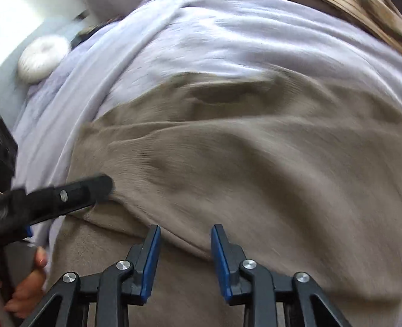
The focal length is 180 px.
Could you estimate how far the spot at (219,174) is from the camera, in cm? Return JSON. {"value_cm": 16.4}
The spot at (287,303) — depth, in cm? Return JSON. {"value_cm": 6.0}
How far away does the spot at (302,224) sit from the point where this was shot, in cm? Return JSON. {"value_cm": 12.1}
